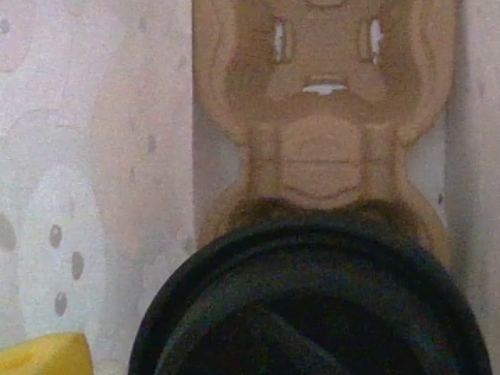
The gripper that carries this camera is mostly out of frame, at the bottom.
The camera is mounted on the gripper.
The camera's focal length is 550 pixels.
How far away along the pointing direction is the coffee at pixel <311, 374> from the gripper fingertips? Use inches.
0.7 inches.
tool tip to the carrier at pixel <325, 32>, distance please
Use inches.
7.0 inches.
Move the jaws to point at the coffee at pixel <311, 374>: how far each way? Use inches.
0.1 inches right and 1.0 inches down.
